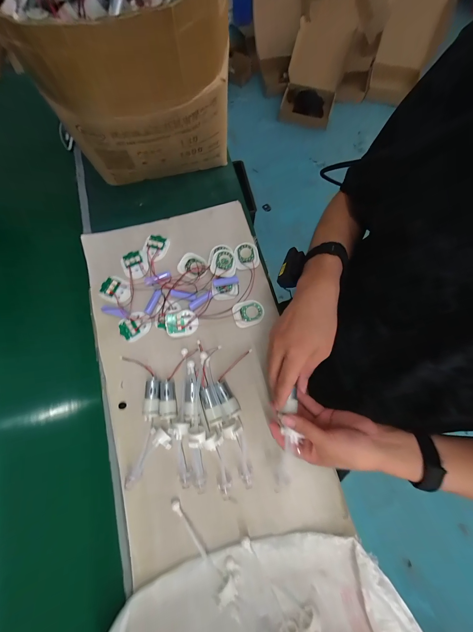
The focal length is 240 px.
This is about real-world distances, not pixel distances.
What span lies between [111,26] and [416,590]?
1.83 metres

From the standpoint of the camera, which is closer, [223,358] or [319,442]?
[319,442]

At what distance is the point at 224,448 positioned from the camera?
0.41m

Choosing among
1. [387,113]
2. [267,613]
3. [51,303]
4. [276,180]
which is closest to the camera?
[267,613]

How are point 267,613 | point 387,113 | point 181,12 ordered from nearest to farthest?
point 181,12 < point 267,613 < point 387,113

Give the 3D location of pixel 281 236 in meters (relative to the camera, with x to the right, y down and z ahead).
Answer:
(0.293, -0.519, 1.568)

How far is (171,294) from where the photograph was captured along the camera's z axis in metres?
0.46

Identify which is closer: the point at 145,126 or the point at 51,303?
the point at 145,126

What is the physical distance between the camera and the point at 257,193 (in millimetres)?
1470

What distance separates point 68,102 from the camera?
1.079 feet

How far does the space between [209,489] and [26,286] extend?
29.82 inches

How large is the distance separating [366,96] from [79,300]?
2343 millimetres

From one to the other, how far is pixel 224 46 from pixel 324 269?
0.34m

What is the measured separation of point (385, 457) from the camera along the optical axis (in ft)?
0.96

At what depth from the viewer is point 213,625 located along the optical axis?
33.1 cm

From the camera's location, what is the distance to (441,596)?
1033 mm

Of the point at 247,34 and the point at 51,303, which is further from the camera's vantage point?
the point at 247,34

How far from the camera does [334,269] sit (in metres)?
0.33

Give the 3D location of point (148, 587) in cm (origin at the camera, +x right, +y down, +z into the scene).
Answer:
(-12.2, 37.5, 33.2)

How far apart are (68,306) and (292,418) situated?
0.82 m

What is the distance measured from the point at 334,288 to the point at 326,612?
45.1cm

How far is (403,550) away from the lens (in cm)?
107.0

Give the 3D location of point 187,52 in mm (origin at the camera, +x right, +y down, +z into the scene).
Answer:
(-61, -332, 304)
